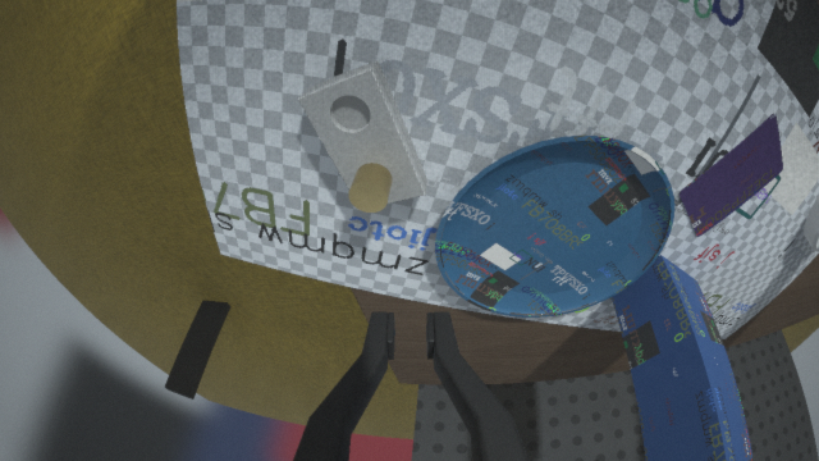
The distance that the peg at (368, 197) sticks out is 1.4 cm.
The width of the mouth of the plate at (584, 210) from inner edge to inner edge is 13.9 cm.
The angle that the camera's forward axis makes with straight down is 45°.
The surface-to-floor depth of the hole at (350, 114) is 0.3 cm.
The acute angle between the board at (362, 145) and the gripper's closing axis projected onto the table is 70°.
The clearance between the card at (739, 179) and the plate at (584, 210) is 1.2 cm.
